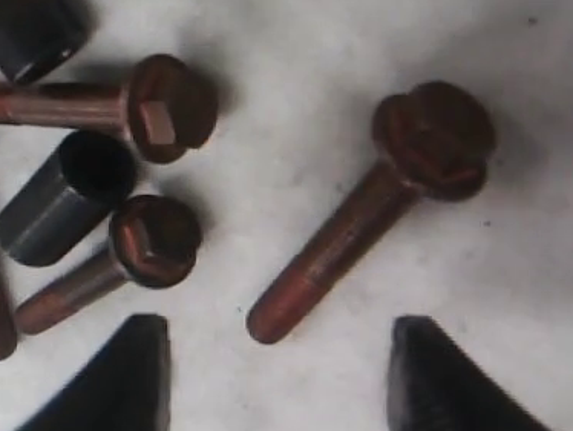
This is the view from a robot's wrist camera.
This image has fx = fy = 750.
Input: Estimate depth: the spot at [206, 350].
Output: In camera coordinates, the spot at [206, 350] has a depth of 0.180 m.
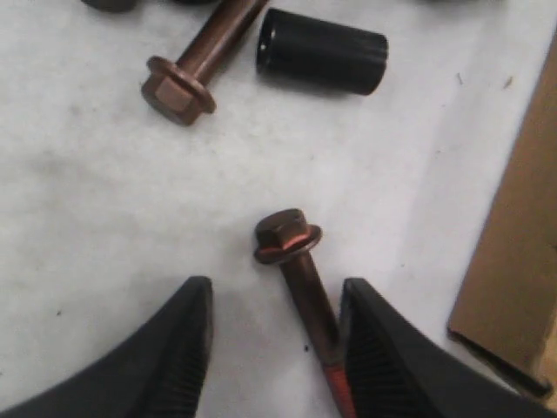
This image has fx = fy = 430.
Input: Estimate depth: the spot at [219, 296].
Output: In camera coordinates, the spot at [219, 296] has a depth of 0.125 m.
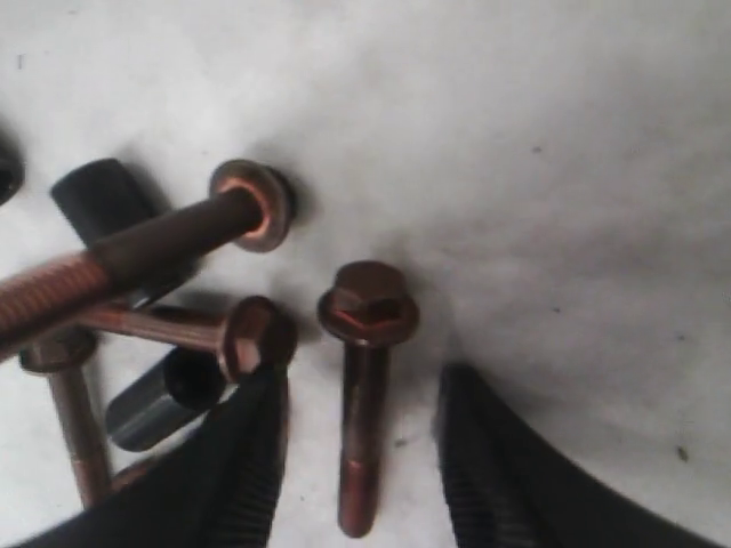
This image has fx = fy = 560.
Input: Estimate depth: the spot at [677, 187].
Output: In camera coordinates, the spot at [677, 187] has a depth of 0.089 m.
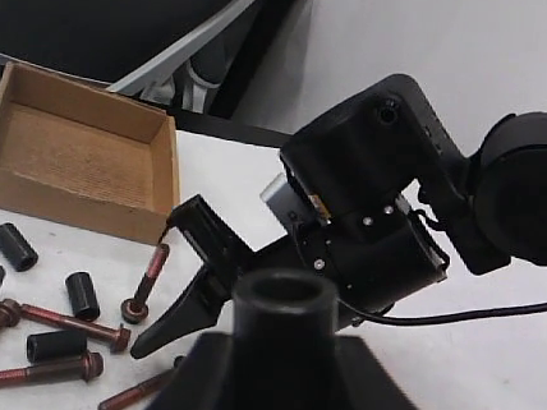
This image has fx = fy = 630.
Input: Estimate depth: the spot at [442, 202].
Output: In camera coordinates, the spot at [442, 202] has a depth of 0.332 m.
